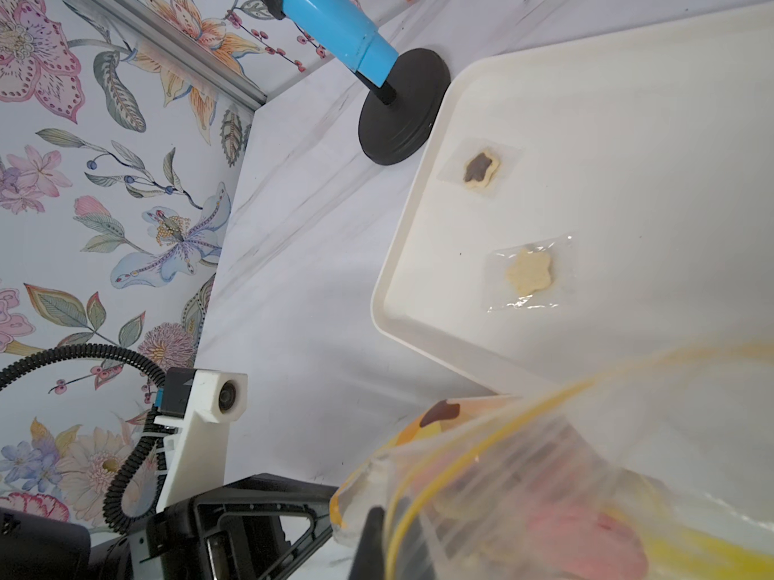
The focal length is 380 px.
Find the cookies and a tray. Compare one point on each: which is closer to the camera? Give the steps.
Cookies: at (531, 273), depth: about 26.0 cm
Tray: at (679, 166), depth: about 21.5 cm
Depths: 21.5 < 26.0
Answer: tray
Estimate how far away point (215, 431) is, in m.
0.23
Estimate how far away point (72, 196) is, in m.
0.54
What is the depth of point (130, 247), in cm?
59.9
